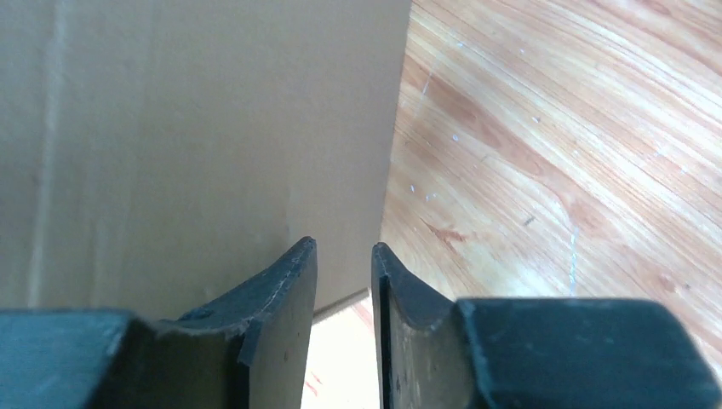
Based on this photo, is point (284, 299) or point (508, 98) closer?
point (284, 299)

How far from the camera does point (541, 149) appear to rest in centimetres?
20.6

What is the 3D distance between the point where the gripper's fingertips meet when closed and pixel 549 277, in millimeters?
129

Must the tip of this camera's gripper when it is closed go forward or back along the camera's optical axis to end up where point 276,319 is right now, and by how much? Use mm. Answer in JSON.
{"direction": "back", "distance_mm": 65}

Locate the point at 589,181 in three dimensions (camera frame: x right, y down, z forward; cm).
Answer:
(12.7, -1.1, 19.7)

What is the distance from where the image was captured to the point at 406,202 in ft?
0.762

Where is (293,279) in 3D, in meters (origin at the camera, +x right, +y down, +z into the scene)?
(-0.018, 0.022, 0.103)

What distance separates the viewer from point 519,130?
21.0cm

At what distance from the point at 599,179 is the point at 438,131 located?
3.62 inches

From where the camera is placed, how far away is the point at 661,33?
0.187m

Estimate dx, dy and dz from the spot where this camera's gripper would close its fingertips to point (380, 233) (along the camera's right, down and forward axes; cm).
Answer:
(2.1, 0.3, 8.8)

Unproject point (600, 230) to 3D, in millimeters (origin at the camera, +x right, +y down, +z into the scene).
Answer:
(131, 15, 196)

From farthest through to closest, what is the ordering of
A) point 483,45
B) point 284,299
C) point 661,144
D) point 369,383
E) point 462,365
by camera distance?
1. point 369,383
2. point 483,45
3. point 661,144
4. point 284,299
5. point 462,365

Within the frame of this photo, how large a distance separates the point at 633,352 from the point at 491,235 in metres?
0.191

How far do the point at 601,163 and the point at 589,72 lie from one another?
1.98 inches

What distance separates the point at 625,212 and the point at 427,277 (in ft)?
0.369

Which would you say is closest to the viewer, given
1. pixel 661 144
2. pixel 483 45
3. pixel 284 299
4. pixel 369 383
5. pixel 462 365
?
pixel 462 365

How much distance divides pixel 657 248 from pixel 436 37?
169 millimetres

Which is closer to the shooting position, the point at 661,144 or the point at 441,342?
the point at 441,342

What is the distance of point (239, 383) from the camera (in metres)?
0.063

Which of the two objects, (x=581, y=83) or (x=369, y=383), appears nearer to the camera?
(x=581, y=83)

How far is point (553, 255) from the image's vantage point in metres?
0.203

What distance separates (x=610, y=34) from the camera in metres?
0.194

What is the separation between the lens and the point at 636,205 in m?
0.190

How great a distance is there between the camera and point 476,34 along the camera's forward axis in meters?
0.218

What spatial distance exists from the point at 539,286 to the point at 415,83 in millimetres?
142

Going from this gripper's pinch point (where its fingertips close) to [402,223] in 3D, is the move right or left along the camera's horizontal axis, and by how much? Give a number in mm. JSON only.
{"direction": "right", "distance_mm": 35}
